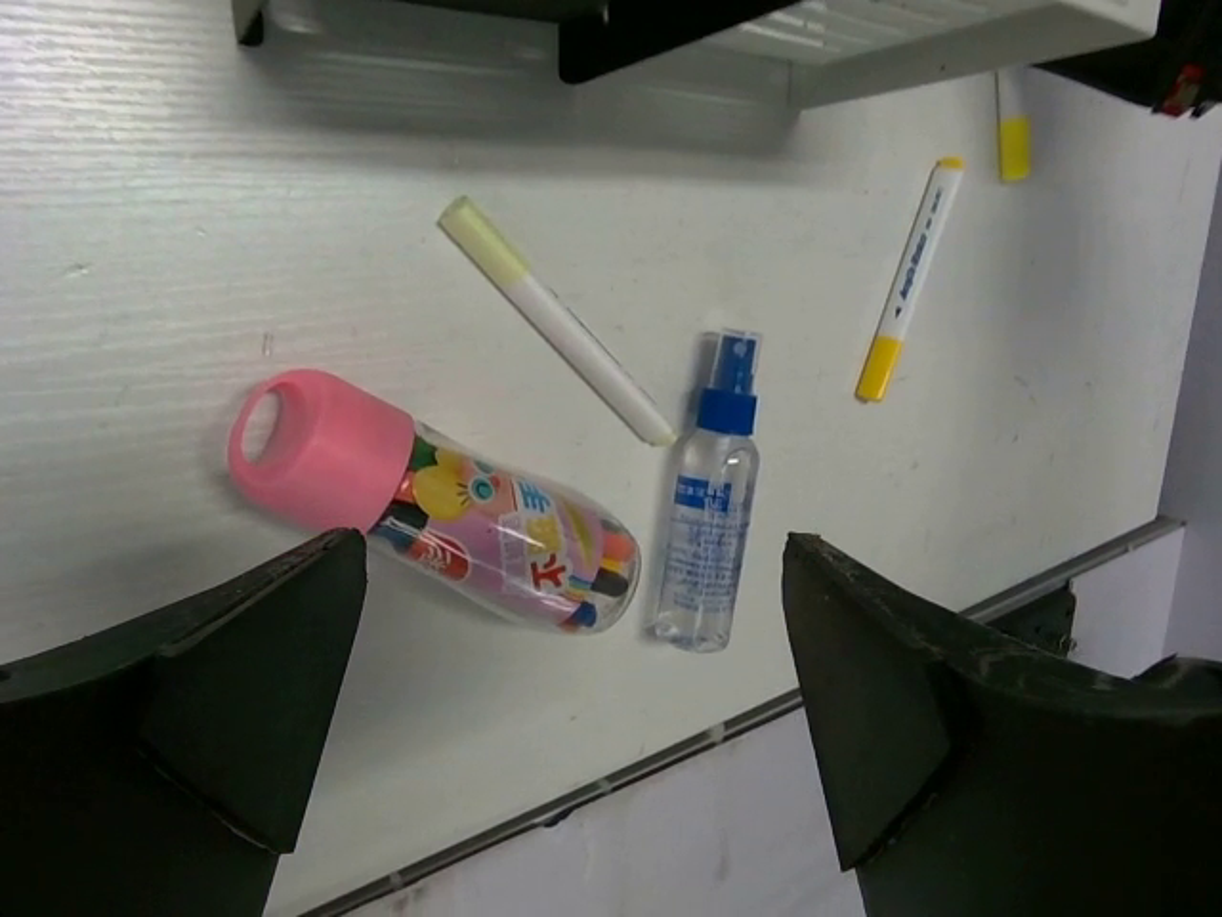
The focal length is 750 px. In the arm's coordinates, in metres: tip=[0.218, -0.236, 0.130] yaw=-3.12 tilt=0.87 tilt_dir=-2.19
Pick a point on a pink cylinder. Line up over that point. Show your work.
Pink cylinder: at (459, 516)
Spot straight below the gripper: (418, 474)
Gap right in the picture ~ 0.011 m
Gap up in the picture ~ -0.014 m
Picture right, in the arm's axes = (cos(yaw), sin(yaw)) = (cos(-3.12), sin(-3.12)) = (-1.000, -0.022)
Picture up, in the arm's axes = (-sin(yaw), cos(yaw)) = (0.022, -1.000)
Move = gap right * picture right + gap up * picture up = 0.011 * (-1.000, -0.022) + (-0.014) * (0.022, -1.000) = (-0.011, 0.014) m
New position = tip + move = (0.218, -0.236) + (-0.011, 0.014) = (0.207, -0.222) m
Distance to move = sqrt((-0.011)**2 + 0.014**2) = 0.018 m
Lined up to begin with (within 0.02 m)? 0.018 < 0.02, so yes
